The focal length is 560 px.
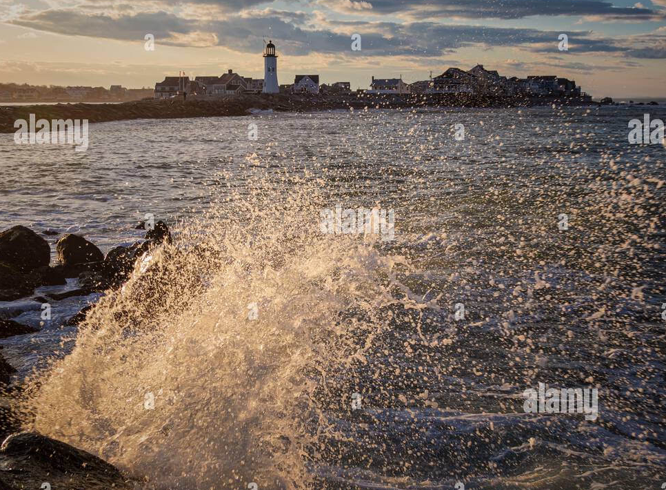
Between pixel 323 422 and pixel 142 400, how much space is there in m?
2.35

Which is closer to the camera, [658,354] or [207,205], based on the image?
[658,354]

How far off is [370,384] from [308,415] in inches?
49.2

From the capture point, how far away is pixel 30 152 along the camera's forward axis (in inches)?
1796

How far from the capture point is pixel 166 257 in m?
13.2

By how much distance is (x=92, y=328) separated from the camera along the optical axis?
1028cm

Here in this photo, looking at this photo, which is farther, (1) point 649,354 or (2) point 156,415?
(1) point 649,354

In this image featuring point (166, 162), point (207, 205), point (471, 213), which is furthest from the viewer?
point (166, 162)

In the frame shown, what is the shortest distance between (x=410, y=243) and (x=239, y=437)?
9.96m

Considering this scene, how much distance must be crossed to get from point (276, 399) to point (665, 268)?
10924 millimetres

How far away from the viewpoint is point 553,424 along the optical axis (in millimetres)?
6772

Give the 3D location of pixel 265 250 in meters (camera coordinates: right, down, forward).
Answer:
(-1.79, 0.14, 15.13)

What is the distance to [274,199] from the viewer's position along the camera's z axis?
2519cm

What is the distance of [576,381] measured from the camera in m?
7.84

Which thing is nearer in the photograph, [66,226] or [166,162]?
[66,226]

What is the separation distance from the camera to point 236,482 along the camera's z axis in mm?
5730

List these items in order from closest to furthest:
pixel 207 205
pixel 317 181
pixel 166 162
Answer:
pixel 207 205 < pixel 317 181 < pixel 166 162

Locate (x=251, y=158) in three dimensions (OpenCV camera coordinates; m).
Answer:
(-5.84, -6.27, 41.10)

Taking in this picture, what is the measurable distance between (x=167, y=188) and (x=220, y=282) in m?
18.3

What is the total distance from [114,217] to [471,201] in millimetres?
13531

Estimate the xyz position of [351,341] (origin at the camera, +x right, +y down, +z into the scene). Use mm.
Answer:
(310, 1606, 9328)

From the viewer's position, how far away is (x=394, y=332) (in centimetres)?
969

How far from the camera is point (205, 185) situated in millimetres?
28912
